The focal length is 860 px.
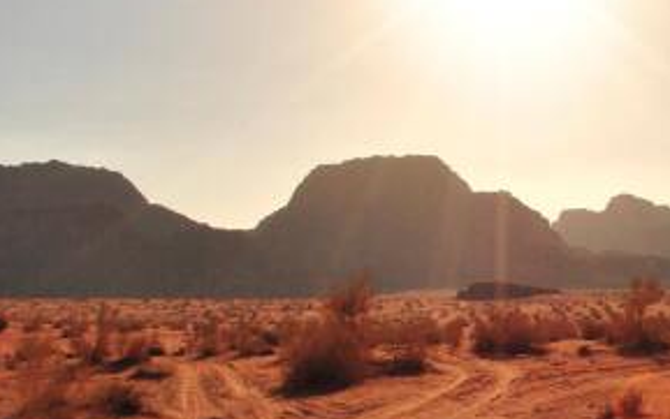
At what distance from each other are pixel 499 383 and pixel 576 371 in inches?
120

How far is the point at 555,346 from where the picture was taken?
103ft

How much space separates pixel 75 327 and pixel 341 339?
74.8ft

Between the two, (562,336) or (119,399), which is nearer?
(119,399)

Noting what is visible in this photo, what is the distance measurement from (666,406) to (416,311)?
49134 millimetres

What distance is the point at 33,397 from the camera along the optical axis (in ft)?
46.2

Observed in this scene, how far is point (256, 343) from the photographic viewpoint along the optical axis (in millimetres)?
32870

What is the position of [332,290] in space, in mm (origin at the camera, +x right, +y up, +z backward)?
(17, -3180, -33880)

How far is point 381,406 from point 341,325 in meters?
6.60

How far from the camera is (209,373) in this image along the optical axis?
1014 inches

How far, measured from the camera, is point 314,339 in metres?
23.0

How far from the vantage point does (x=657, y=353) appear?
2720 cm

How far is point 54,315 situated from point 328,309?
33.8 metres

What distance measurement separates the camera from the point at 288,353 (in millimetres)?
23330

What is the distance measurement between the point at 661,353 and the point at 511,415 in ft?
42.8

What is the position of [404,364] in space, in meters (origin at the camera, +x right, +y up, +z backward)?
(2.03, -4.45, -24.51)

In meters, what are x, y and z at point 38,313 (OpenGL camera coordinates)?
(-19.53, -7.11, -62.67)

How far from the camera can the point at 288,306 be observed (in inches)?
2783

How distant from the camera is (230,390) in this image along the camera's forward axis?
72.1ft
